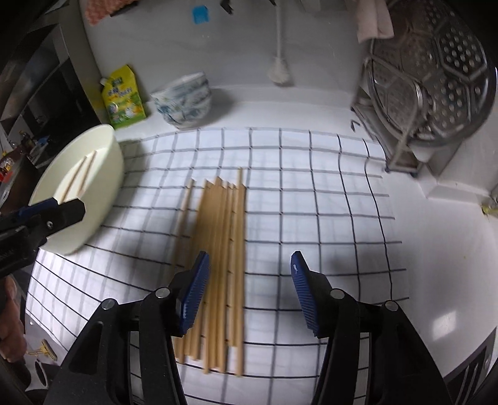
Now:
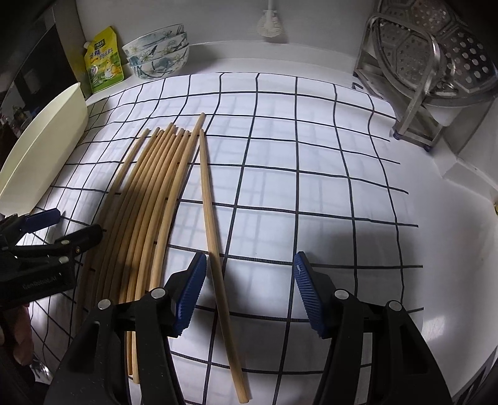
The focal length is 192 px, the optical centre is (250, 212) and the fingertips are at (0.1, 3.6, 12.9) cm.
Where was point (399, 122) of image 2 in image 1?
[389, 159]
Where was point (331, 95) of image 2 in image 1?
[337, 147]
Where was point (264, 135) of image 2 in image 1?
[291, 186]
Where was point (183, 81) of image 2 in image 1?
[216, 134]
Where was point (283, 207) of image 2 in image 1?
[309, 240]
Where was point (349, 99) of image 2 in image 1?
[350, 149]
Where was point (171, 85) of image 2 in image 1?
[206, 137]
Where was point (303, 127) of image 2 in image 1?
[317, 177]
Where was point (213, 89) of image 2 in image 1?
[244, 144]
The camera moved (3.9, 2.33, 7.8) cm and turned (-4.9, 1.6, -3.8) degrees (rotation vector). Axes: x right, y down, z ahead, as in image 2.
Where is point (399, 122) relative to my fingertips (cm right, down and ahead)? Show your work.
Same point in image 1: (389, 159)
Lens distortion: too large to triangulate
Depth ≈ 17.7 cm
Right of the camera ≈ 20.0 cm
Down from the camera ≈ -12.1 cm
From the fingertips = (right, down, depth) − fingertips = (20.0, -12.1, 17.7) − (0.1, 3.6, 12.9) = (19.9, -15.7, 4.8) cm
Between the fingers? no
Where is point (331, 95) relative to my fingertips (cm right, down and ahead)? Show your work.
Same point in image 1: (337, 147)
Lens distortion: too large to triangulate
Depth ≈ 17.7 cm
Right of the camera ≈ 9.5 cm
Down from the camera ≈ -13.6 cm
From the fingertips = (right, down, depth) − fingertips = (9.5, -13.6, 17.7) − (0.1, 3.6, 12.9) = (9.4, -17.2, 4.8) cm
Between the fingers? no
